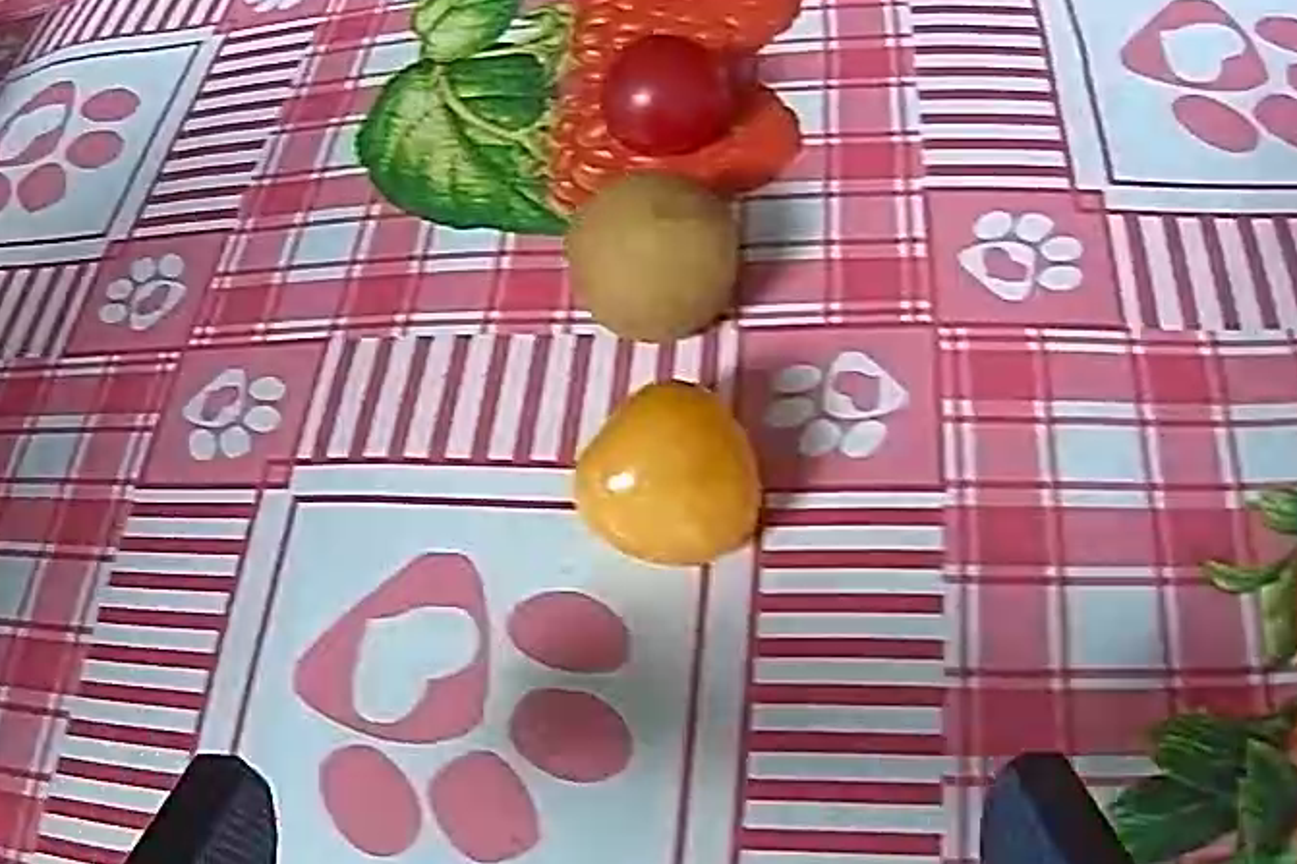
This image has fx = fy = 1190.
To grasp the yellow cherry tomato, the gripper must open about 23 millimeters.
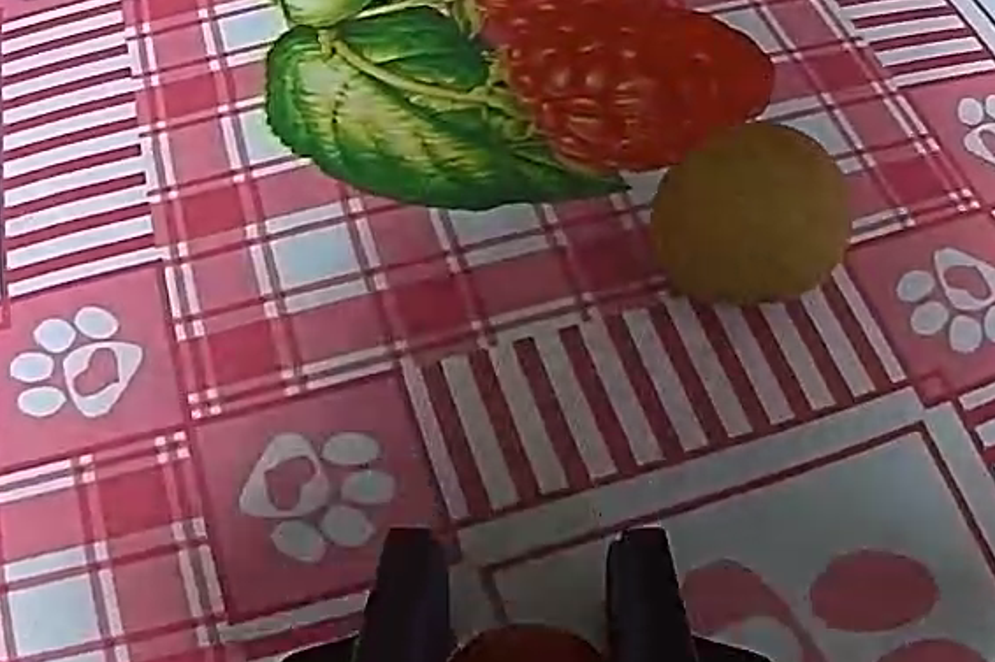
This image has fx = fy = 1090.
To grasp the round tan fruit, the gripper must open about 29 millimeters.
